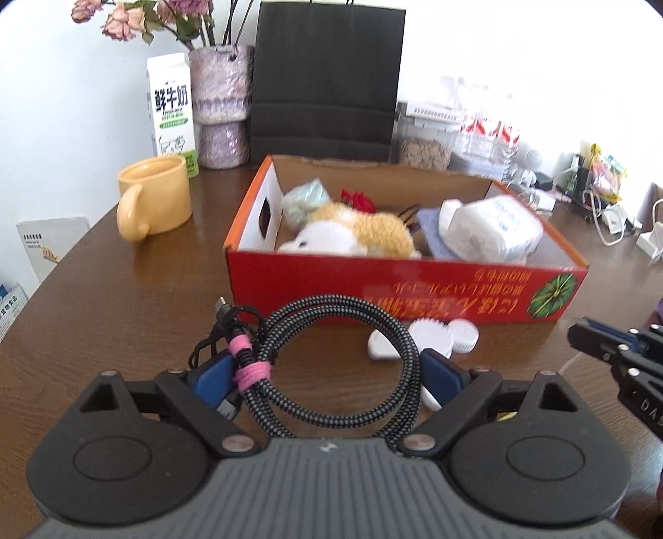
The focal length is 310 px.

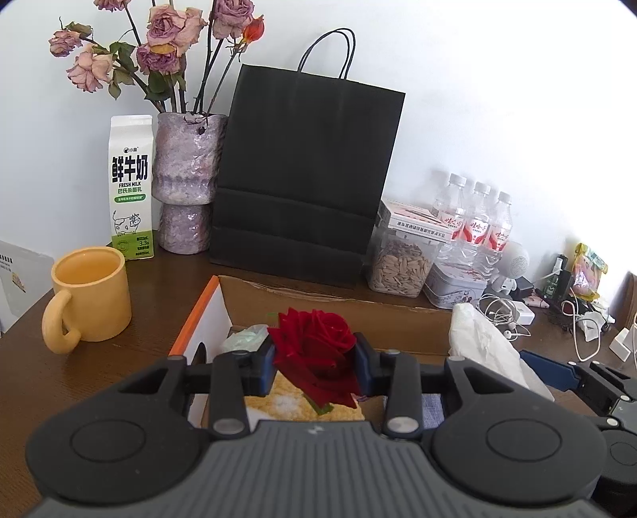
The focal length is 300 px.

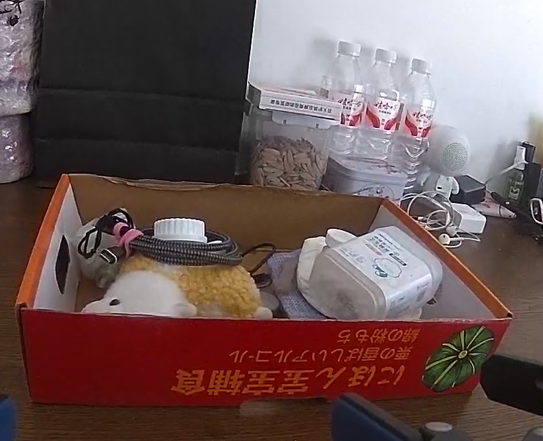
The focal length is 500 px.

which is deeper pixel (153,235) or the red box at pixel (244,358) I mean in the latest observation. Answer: Pixel (153,235)
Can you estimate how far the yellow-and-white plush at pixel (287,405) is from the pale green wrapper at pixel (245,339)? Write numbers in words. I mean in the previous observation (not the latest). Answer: Eight centimetres
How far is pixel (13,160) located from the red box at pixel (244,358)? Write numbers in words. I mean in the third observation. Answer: Forty-six centimetres
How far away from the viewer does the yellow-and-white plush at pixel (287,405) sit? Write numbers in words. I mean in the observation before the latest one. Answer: Nineteen centimetres
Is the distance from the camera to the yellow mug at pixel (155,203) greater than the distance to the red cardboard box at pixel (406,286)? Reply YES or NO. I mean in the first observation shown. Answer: YES
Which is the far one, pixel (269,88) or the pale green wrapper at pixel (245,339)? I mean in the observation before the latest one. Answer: Pixel (269,88)
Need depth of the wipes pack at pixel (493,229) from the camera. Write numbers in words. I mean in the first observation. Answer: Twenty-four centimetres
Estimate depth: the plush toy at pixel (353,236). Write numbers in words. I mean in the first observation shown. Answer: Twenty-six centimetres
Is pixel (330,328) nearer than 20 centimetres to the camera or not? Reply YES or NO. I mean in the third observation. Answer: NO
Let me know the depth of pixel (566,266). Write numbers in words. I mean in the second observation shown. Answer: Fifty-nine centimetres
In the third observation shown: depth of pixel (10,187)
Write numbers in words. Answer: Fifty-six centimetres
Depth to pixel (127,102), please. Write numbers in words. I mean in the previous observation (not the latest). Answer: Forty-five centimetres
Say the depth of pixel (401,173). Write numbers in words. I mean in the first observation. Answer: Thirty-nine centimetres
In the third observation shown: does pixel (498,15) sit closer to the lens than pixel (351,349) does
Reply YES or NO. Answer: NO
